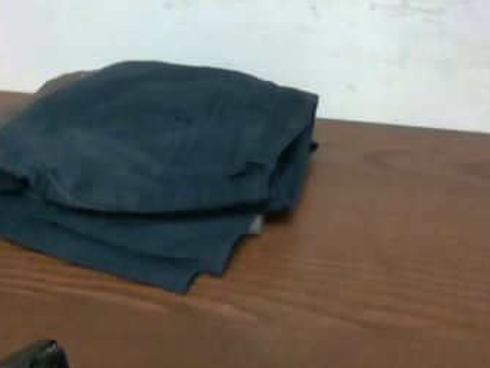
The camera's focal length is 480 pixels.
For the fabric near 127,177, the width is 25 centimeters.
The range from the camera to the fabric near 127,177 is 38 centimeters.
